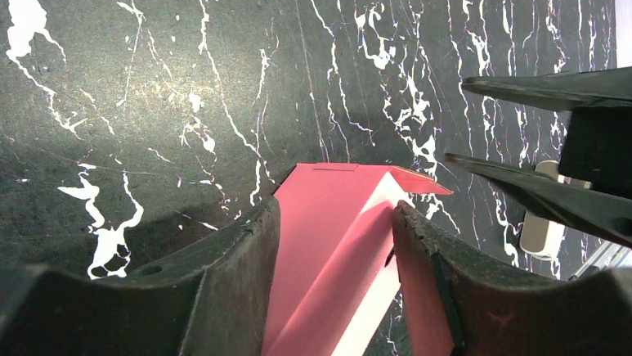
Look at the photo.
Looking through the camera, the paper box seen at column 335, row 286 is about 13.0 cm away.
